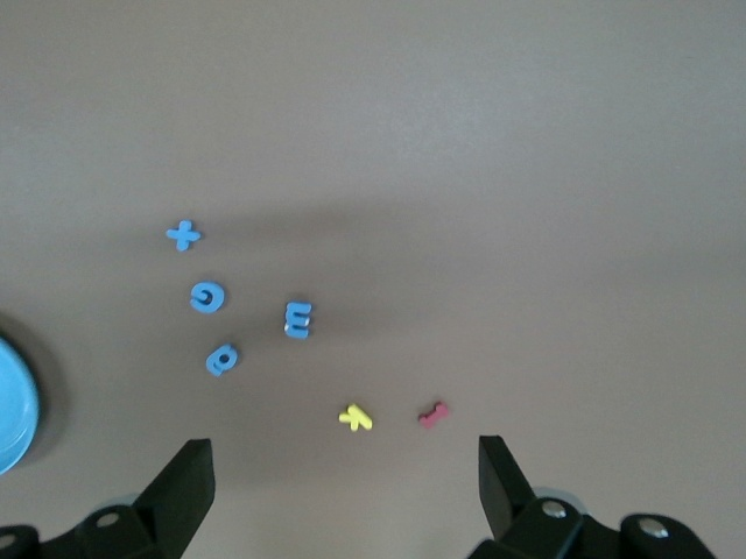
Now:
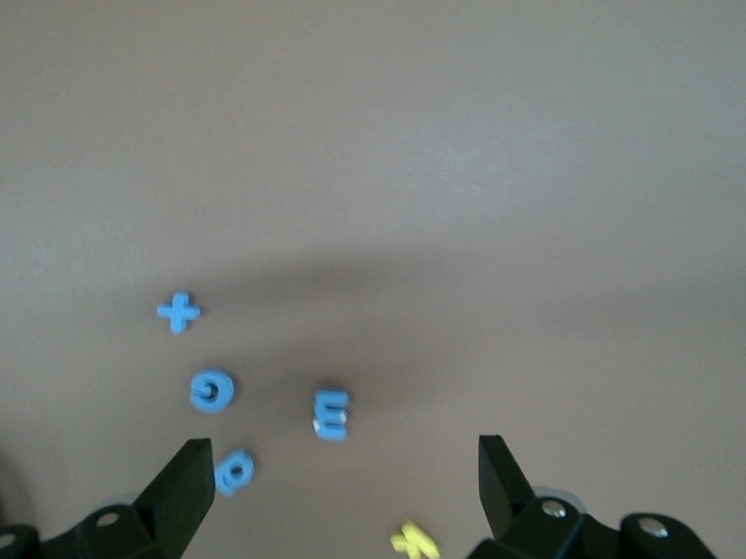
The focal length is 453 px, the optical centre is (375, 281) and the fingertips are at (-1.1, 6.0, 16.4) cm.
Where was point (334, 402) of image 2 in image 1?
[302, 311]
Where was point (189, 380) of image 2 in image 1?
[189, 288]
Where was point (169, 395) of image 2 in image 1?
[172, 298]
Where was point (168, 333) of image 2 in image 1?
[174, 251]
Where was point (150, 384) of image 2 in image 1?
[158, 289]
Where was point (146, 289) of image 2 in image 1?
[157, 216]
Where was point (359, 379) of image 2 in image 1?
[332, 297]
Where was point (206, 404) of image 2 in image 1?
[202, 306]
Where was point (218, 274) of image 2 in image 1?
[217, 208]
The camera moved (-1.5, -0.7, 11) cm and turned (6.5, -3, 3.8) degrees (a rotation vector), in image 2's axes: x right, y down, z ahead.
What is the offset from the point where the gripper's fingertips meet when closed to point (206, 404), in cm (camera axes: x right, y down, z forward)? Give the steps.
Same point in image 1: (202, 306)
Lens distortion: small
Corrected for the turn = (202, 306) rotated by (-6.5, 3, -3.8) degrees = (230, 368)
Parallax in y = 368 - 404 = -36 px
Pixels from centre = 368 - 281 = 87 px
Depth = (focal length · move down - pixels from centre · move ahead) / parallax = (453 · (-0.7) - 87 · 11) / (-36) = (-317.1 - 957) / (-36) = -1274.1 / (-36) = 35.4 cm
Right of the camera = (x - centre x) · depth / focal length = (206 - 375) · 35.4 / 453 = -13.2 cm
Down from the camera = (y - centre y) · depth / focal length = (404 - 281) · 35.4 / 453 = 9.6 cm
Offset = (right, down, depth) - fingertips = (-13.2, 9.6, 35.4) - (-1.1, 6.0, 16.4) = (-12.1, 3.6, 19.0) cm
If I closed now, would that point be between the fingertips? no
